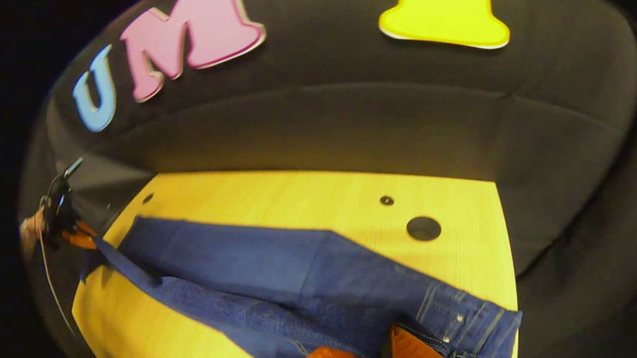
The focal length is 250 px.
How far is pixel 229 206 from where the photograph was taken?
0.465m

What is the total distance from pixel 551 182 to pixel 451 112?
278 mm

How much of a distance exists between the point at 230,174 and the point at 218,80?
0.279m

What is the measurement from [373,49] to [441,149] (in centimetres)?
22.0

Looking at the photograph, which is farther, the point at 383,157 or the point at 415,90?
the point at 383,157

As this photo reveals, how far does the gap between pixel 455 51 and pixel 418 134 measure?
167 mm

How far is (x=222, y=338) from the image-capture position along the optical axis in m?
0.222

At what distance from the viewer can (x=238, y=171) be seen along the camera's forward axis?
531mm

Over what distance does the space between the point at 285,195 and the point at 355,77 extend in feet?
0.867

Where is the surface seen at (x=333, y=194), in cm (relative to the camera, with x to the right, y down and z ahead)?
(2.6, 3.0, 42.5)

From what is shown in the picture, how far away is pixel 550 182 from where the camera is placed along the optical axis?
310 mm

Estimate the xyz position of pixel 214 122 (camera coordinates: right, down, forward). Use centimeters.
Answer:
(-19.9, -12.5, 41.5)

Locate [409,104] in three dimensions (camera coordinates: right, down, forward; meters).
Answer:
(0.123, -0.127, 0.318)

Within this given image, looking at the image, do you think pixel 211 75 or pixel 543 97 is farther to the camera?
pixel 211 75

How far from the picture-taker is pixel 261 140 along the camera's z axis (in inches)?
17.00

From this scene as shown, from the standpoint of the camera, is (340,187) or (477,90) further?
(340,187)

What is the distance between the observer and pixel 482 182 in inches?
15.24

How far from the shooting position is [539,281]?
378 mm

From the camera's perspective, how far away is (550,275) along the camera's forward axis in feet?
1.122

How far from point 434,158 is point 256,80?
12.88 inches

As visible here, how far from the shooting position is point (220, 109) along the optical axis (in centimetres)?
38.5
